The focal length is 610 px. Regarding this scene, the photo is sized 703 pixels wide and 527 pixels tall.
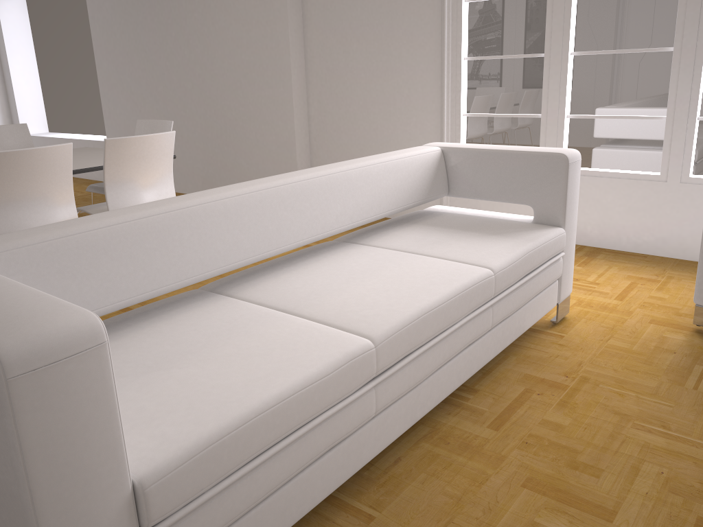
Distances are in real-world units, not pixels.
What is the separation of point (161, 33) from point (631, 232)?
497 centimetres

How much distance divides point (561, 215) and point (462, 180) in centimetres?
53

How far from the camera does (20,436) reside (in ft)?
3.19

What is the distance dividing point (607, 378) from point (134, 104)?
6121mm

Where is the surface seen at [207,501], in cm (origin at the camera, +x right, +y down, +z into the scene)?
(-31, 54, 130)

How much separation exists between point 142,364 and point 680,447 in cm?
173

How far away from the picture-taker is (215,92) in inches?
238

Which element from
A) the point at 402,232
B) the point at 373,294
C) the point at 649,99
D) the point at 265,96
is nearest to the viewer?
the point at 373,294

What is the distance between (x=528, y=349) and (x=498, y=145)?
1017mm

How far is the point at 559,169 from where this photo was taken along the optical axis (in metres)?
2.77

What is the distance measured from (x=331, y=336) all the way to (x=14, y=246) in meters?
0.86

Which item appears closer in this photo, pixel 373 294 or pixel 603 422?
pixel 373 294

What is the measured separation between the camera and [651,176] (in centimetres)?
392

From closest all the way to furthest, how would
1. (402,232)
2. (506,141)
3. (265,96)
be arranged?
(402,232), (506,141), (265,96)

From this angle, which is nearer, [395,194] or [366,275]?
[366,275]

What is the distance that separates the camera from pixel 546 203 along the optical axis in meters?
2.85

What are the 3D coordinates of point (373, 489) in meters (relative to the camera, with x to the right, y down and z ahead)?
(0.07, 0.74, 1.88)

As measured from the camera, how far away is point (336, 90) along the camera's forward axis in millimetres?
5336

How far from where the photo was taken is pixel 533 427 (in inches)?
85.3

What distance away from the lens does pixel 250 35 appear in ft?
18.3

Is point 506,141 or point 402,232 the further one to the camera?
point 506,141

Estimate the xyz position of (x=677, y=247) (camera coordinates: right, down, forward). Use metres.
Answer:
(2.10, -0.02, 3.92)

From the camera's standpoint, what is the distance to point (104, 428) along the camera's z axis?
1.08 metres
